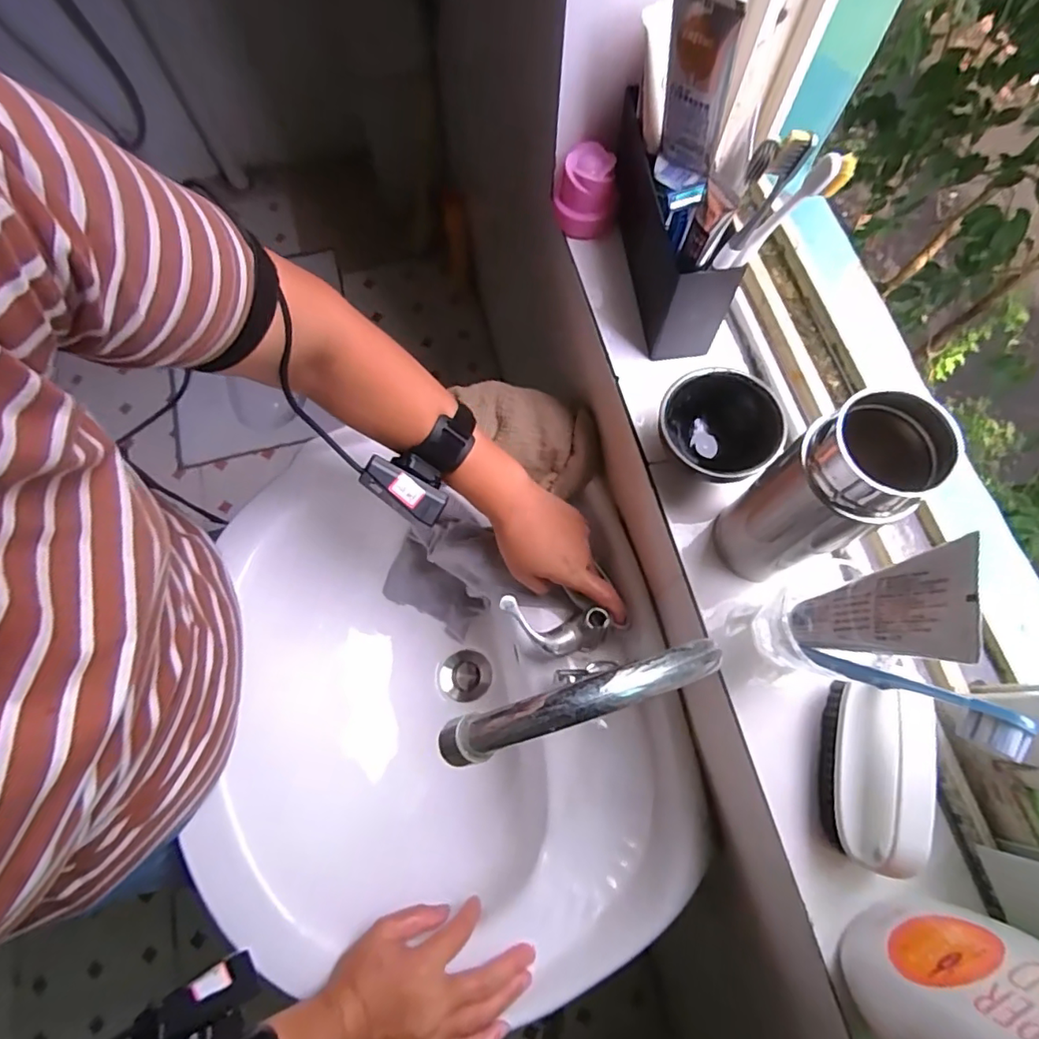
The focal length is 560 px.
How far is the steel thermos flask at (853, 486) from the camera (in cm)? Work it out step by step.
Opposite edges: (729, 569), (943, 410)
Real size ≈ 16.5 cm
Apparent size = √((943 − 729)² + (569 − 410)²) = 267 px
Distance from the camera = focal length × real size ÷ apparent size = 560 × 16.5 ÷ 267 = 34.6 cm
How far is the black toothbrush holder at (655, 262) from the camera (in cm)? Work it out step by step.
Opposite edges: (633, 86), (696, 357)
Real size ≈ 22.8 cm
Apparent size = √((696 − 633)² + (357 − 86)²) = 278 px
Distance from the camera = focal length × real size ÷ apparent size = 560 × 22.8 ÷ 278 = 45.9 cm
